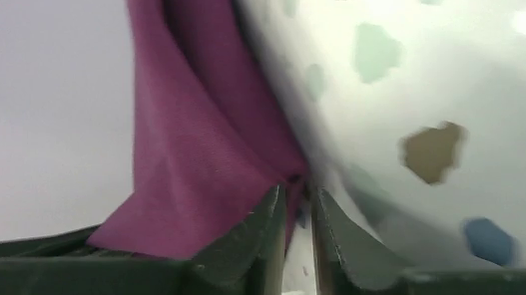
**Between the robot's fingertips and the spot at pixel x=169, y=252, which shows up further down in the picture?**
the spot at pixel x=169, y=252

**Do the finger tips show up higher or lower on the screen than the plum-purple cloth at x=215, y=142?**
lower

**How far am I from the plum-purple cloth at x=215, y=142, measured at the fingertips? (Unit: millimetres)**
~40 millimetres

